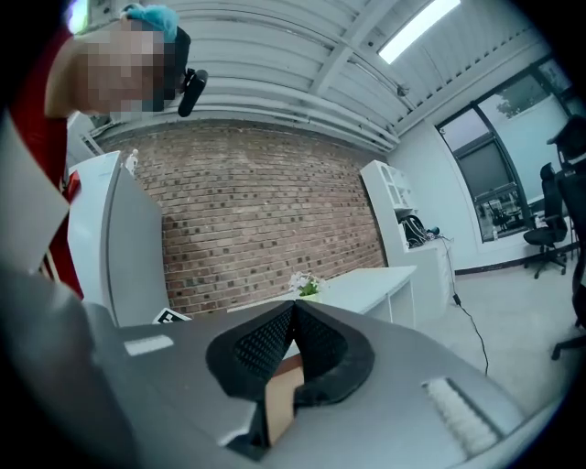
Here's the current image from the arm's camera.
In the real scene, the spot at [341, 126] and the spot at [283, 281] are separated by 202.8 centimetres, point to point.
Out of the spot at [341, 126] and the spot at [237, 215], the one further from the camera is the spot at [341, 126].
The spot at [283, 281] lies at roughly 99.8 centimetres from the camera.
